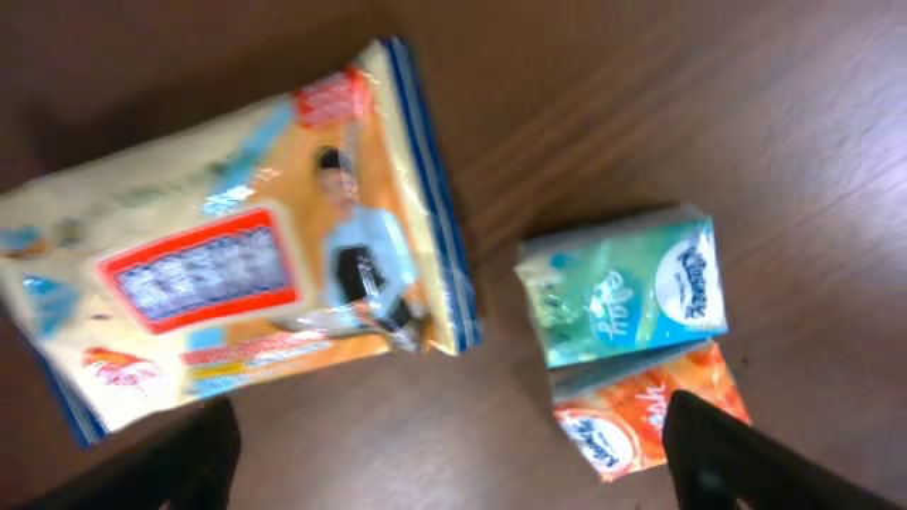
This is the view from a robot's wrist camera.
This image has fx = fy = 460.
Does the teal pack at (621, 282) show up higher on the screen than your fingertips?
Yes.
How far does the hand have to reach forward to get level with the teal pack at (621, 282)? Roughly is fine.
About 87 mm.
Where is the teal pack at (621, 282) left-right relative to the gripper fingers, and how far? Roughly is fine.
Right: 66 mm.
